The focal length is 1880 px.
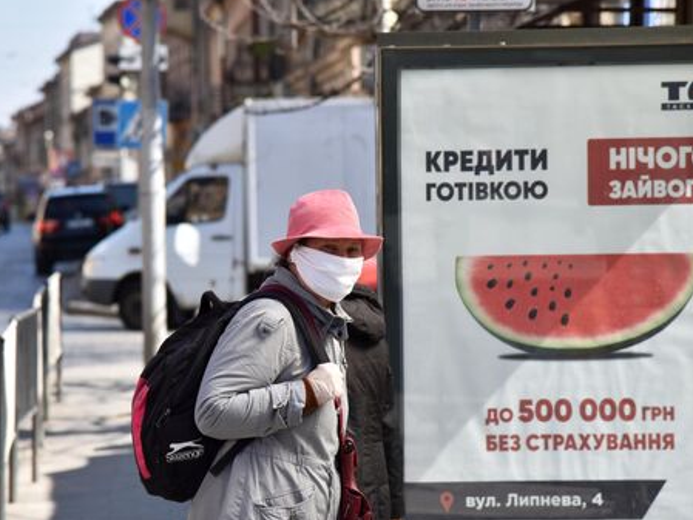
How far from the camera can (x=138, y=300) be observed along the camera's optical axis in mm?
22535

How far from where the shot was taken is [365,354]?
17.5 feet

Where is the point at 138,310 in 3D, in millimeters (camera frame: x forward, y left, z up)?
(22582, 2500, -611)

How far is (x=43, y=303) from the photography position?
12.0 m

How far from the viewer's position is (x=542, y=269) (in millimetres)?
5613

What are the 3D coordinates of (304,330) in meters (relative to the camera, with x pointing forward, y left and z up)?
(4.70, 0.10, -0.18)

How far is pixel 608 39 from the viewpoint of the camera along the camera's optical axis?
5539 millimetres

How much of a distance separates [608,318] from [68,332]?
57.4 ft

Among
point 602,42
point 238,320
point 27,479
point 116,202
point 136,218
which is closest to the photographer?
point 238,320

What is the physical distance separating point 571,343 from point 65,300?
23.6m

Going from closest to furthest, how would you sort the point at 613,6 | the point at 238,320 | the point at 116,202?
1. the point at 238,320
2. the point at 613,6
3. the point at 116,202

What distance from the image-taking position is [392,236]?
558cm

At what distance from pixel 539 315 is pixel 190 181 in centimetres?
1604

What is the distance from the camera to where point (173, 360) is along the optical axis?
469 centimetres

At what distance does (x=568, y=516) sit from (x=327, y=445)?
118 centimetres

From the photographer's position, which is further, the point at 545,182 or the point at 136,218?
the point at 136,218

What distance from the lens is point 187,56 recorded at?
71.8 meters

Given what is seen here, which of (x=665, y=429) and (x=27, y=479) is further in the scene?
(x=27, y=479)

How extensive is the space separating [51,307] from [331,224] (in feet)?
25.8

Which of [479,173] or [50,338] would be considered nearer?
[479,173]

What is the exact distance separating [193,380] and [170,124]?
227 ft

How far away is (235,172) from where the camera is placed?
845 inches

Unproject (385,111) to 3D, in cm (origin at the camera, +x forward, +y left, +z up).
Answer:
(555, -11, 44)
